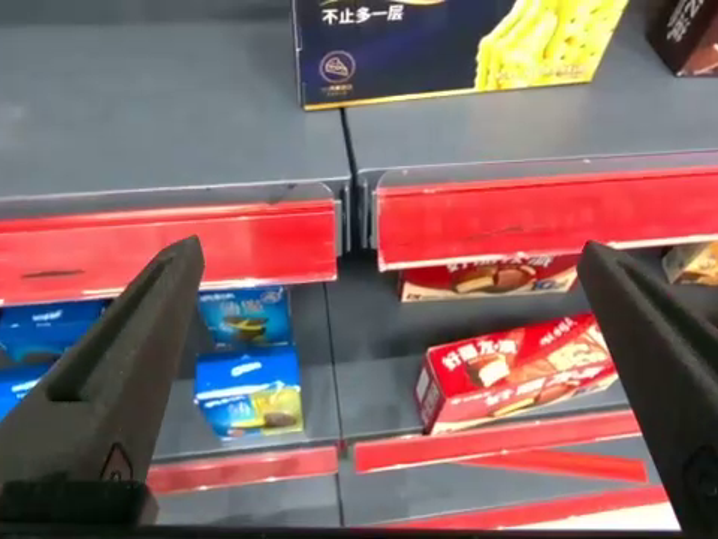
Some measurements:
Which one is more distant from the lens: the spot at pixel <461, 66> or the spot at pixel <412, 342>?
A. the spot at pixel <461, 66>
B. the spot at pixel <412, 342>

B

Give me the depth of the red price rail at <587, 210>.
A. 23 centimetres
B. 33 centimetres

A

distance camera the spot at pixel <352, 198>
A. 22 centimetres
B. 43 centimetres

A

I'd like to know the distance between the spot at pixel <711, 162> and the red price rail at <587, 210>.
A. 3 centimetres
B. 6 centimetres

B

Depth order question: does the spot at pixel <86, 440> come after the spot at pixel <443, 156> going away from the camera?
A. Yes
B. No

B

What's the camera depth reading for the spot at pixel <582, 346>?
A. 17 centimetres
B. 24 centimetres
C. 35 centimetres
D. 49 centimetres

D

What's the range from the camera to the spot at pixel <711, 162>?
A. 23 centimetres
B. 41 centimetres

A

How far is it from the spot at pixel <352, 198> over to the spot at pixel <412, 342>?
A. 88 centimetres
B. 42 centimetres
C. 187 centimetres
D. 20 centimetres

B

